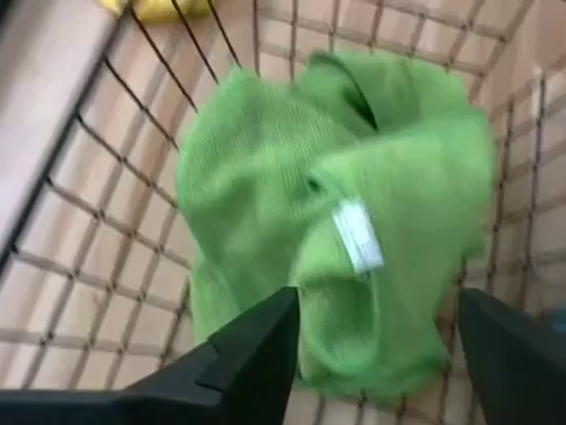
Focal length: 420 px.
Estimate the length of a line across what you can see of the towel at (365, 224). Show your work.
Real span ~ 15.6 cm
Endpoints: (176, 187), (481, 248)
Span in pixels = sqrt((481 - 176)**2 + (248 - 187)**2) = 311 px
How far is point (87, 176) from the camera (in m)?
0.279
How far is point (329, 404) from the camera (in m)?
0.259
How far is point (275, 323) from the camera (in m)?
0.081
